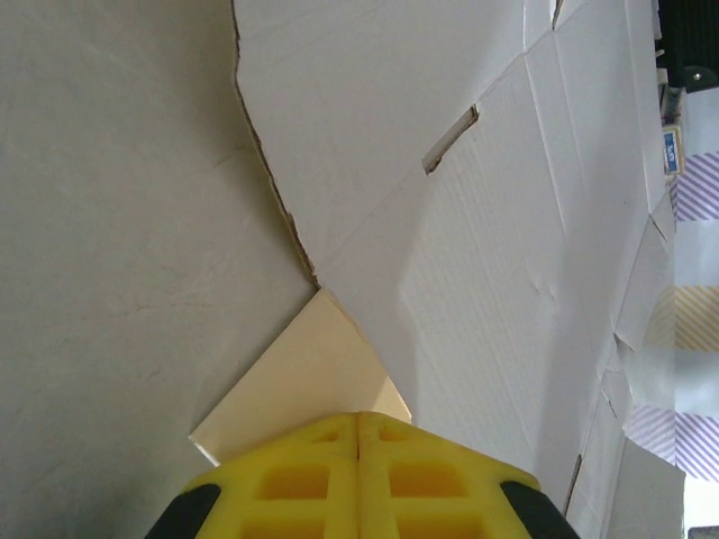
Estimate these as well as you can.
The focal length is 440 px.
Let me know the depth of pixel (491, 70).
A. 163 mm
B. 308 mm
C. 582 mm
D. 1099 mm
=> A
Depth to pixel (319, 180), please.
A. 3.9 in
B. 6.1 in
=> A
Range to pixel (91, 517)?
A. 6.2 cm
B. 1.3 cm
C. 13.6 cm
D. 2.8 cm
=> A
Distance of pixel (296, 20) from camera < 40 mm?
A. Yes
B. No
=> B
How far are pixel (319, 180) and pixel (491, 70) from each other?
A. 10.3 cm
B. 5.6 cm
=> A
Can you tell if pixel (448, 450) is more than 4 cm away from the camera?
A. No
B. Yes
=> B
